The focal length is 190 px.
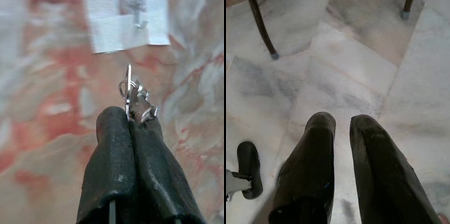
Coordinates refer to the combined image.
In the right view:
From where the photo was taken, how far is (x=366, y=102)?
636 mm

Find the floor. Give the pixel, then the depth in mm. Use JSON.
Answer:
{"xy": [365, 70], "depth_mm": 637}

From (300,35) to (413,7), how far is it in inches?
15.50

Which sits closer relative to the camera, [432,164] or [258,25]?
[258,25]

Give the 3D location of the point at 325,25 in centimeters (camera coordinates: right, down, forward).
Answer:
(-4.5, -29.7, 63.3)

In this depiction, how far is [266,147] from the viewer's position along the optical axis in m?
0.626

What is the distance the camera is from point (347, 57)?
2.084ft

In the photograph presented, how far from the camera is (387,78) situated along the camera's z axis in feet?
2.095

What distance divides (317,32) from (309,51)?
0.226 ft

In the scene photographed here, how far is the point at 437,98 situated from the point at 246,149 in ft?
2.182

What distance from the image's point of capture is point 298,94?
2.065 ft

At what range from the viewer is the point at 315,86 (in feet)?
2.071

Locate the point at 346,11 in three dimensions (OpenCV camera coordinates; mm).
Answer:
(27, -343, 636)

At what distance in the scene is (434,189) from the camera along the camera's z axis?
25.44 inches

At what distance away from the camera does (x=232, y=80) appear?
2.044 feet

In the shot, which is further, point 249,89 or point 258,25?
point 249,89

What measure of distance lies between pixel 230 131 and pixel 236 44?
0.999 feet
